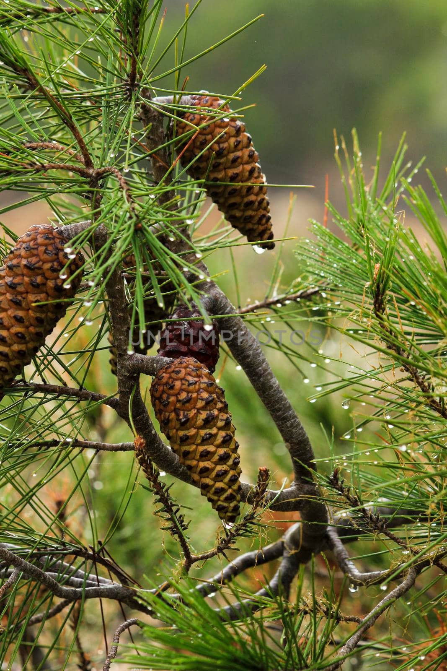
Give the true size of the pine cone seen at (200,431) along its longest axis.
close to 8.8 cm
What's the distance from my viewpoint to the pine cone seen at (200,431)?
Approximately 47.0 cm.
